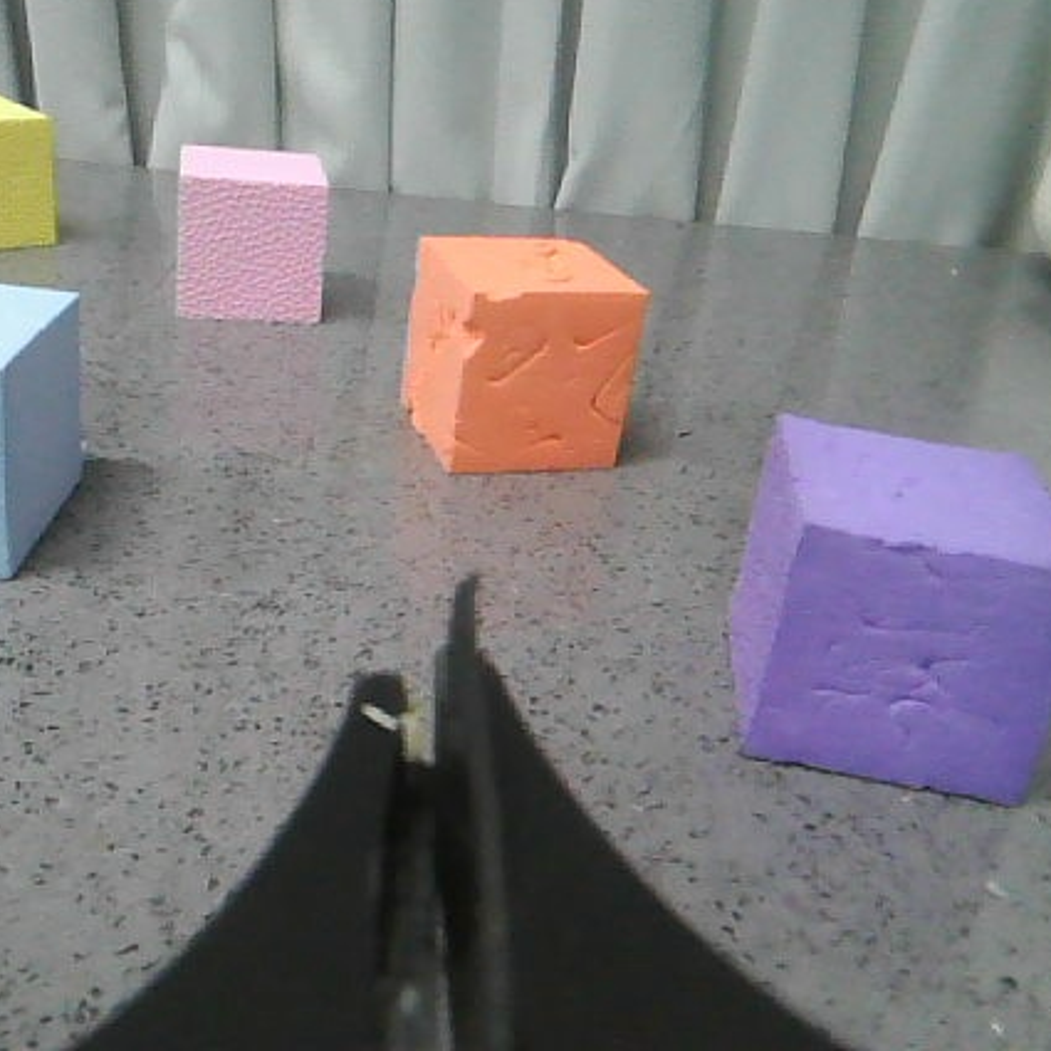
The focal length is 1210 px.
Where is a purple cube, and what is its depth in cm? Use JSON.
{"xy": [913, 594], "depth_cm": 24.9}
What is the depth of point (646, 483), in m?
0.40
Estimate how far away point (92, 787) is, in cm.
24.4
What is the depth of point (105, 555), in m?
0.33
